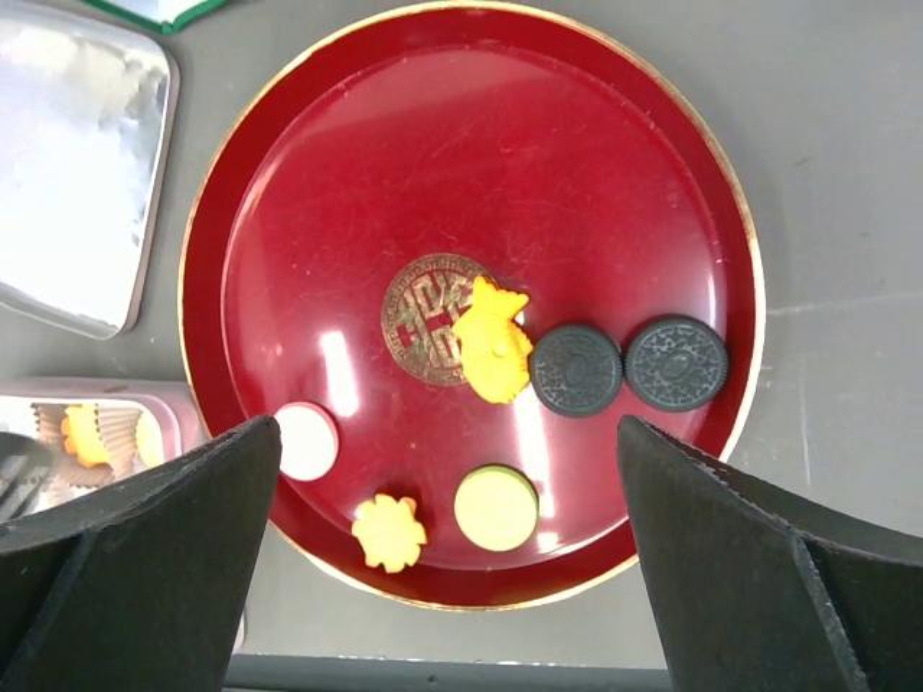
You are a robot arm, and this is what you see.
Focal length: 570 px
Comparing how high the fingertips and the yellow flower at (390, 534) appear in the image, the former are higher.
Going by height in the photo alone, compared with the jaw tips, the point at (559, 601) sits lower.
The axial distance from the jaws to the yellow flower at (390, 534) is 41 mm.
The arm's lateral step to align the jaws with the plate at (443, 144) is 5 mm left.
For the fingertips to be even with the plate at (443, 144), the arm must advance 189 mm.
